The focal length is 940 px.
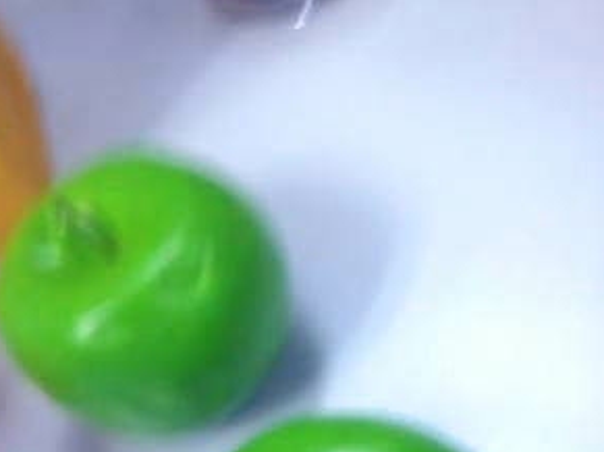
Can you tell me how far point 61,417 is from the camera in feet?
1.003

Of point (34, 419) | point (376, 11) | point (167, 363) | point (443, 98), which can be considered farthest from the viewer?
point (376, 11)

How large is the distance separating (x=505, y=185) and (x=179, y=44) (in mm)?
162

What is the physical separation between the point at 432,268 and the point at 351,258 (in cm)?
2.8

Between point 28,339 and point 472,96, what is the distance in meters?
0.178

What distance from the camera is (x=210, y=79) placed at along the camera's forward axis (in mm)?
386

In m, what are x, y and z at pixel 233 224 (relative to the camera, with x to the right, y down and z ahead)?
(-0.019, 0.000, 0.259)

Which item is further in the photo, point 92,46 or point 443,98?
point 92,46

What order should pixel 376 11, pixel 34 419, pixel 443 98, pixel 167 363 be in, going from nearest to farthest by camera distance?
pixel 167 363 → pixel 34 419 → pixel 443 98 → pixel 376 11

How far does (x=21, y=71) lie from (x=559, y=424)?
0.852 ft

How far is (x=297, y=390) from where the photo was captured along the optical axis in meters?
0.288

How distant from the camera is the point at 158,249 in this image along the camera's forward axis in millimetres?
249

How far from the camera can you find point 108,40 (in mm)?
419

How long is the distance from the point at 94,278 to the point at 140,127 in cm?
14.1

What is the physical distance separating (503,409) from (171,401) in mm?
94

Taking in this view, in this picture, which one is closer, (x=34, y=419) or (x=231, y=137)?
(x=34, y=419)

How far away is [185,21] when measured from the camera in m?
0.412

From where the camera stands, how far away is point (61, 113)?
398mm

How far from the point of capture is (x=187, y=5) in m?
0.419

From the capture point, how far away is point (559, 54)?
1.122 feet

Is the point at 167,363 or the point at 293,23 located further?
the point at 293,23

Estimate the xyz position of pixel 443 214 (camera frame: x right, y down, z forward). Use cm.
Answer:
(4.7, -0.4, 31.3)

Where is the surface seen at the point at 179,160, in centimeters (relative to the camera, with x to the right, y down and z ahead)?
(-3.5, -1.8, 27.1)
